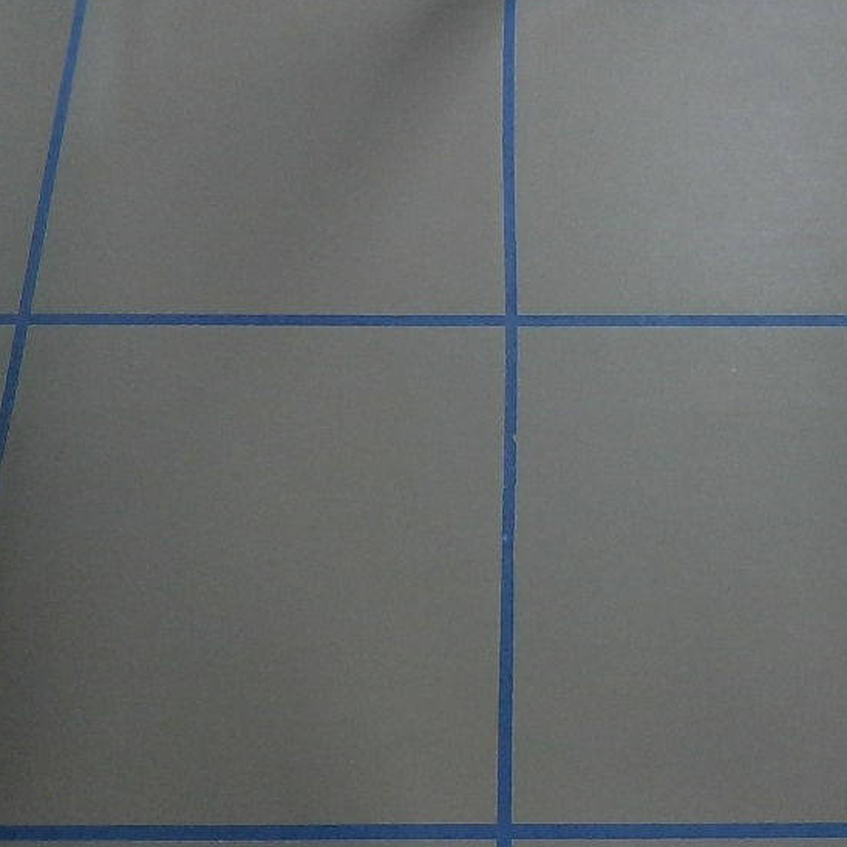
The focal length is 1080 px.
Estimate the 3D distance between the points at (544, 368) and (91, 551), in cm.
38.0
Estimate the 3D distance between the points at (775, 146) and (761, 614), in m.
0.429
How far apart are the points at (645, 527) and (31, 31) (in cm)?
72.6
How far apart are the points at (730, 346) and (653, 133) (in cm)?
22.2
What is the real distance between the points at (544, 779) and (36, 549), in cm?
42.3
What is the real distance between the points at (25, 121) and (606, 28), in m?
0.536
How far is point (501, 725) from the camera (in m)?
0.785
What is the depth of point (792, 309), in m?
0.905
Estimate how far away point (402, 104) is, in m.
0.977
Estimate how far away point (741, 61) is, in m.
0.996
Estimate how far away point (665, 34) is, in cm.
101.2
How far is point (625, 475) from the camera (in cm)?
85.4
